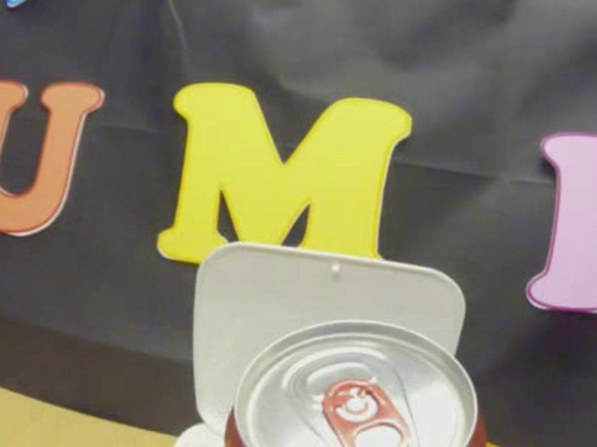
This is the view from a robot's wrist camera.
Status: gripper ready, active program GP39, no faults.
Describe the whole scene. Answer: A drink can with a silver top and a red pull tab is at the bottom of the view, in front of a pale panel with rounded corners. Behind it is a black sheet with large coloured letters on it, including an orange U and a yellow M. Part of a pink letter shows at the right edge.
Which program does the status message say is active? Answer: The active program is GP39.
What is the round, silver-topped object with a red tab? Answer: A drink can
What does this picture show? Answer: It shows the top of a drink can in front of a pale rounded panel, with colourful letters on a black backing behind.
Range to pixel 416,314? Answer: Roughly 30.5 centimetres.
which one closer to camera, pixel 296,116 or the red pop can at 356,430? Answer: It's the red pop can at 356,430.
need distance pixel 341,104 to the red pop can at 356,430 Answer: Around 61.0 centimetres, point to point.
